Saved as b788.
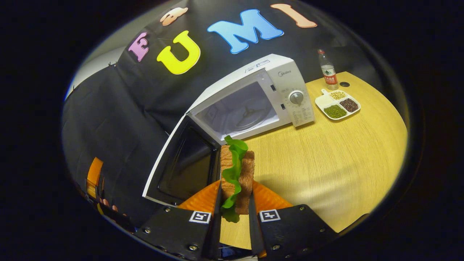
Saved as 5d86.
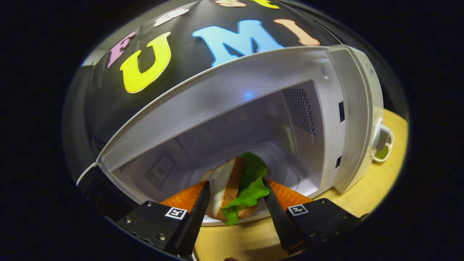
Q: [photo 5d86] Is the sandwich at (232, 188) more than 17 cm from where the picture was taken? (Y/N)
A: N
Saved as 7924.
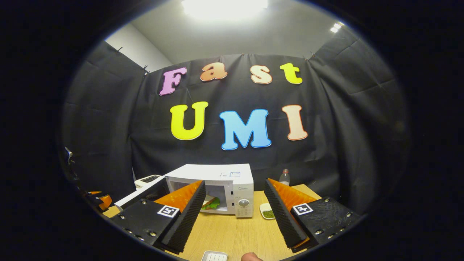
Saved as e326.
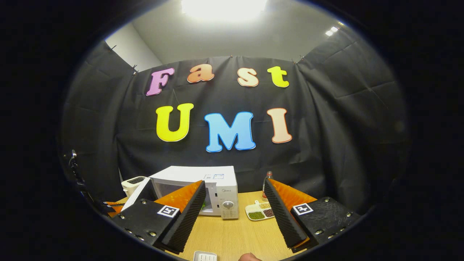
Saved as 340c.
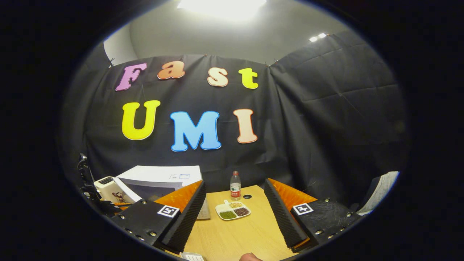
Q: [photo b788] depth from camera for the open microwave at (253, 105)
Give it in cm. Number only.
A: 46.9
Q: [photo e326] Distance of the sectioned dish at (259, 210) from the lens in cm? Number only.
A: 44.9
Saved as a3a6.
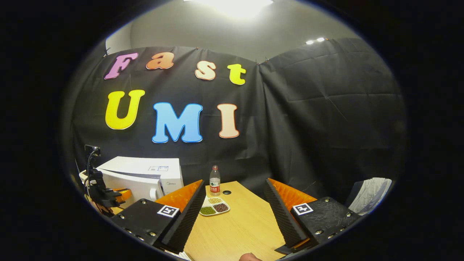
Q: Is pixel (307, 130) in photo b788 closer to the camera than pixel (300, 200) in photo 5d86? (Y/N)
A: N
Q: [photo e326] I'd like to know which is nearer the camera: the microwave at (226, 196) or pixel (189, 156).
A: microwave at (226, 196)
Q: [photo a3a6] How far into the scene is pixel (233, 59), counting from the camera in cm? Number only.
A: 95.7
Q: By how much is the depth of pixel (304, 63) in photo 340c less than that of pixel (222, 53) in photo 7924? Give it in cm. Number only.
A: 121.9
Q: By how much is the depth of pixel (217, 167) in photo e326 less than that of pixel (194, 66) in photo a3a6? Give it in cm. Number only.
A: 10.6
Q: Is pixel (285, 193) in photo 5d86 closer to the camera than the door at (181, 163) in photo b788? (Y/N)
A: Y
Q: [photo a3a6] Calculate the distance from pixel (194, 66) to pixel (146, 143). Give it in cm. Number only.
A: 76.0
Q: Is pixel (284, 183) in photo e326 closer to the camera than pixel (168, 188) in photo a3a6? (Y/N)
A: N
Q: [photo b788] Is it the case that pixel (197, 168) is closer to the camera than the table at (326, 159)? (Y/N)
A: N
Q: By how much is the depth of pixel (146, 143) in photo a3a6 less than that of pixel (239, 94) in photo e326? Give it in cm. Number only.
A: 25.1
